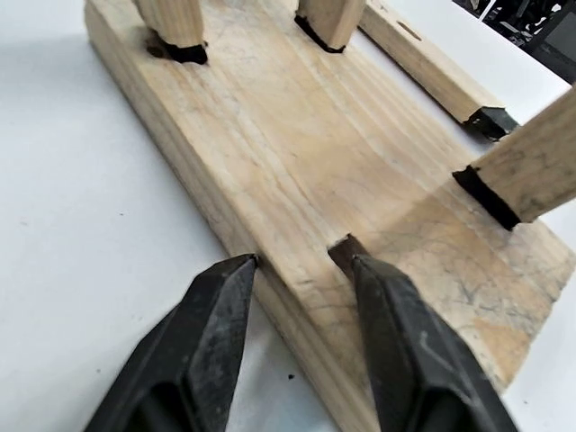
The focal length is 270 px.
Does the surface at [218, 92] lie beyond 30 centimetres of the camera?
Answer:
no
Now find how far the surface at [369, 175] is from the seat board near [297, 144]. Use cm.
Answer:
3.8 centimetres
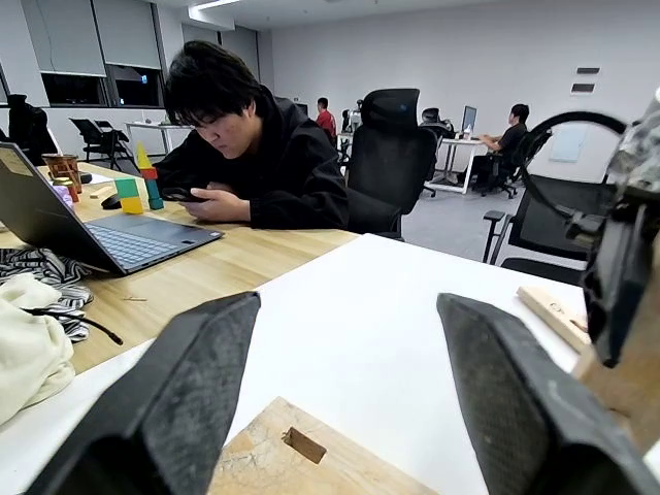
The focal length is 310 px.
Does the surface at [168, 425] lie beyond 4 centimetres of the camera?
Answer:
yes
Now find how far the surface at [486, 456] is from the wooden desk near [197, 273]. Use cm.
Answer:
53.2 centimetres
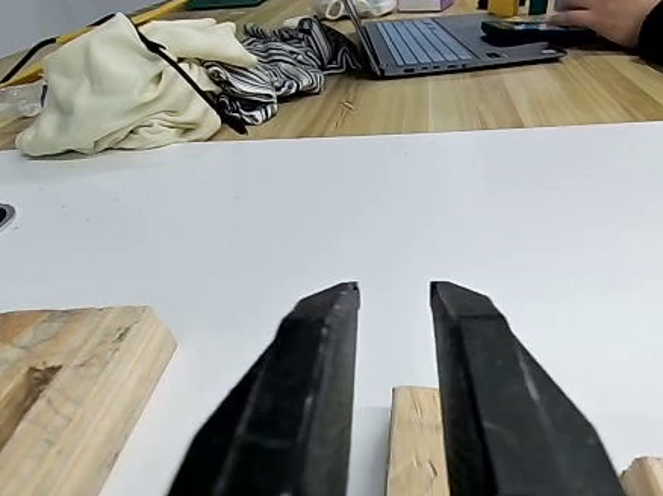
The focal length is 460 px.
Does the cream cloth near [129, 82] lie beyond 20 centimetres of the camera?
Answer:
yes
Now find how far the surface at [0, 138] is from the cream cloth near [129, 82]. Use cm.
Answer:
20.9 centimetres
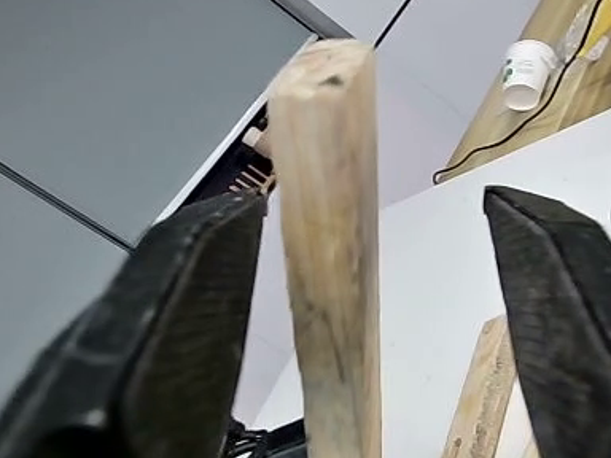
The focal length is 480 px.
Does the surface at [371, 357] lie beyond 15 centimetres of the camera?
Answer:
no
Now find how far the surface at [186, 306] is from the crossbar near [333, 296]. Use cm.
Answer:
3.1 centimetres
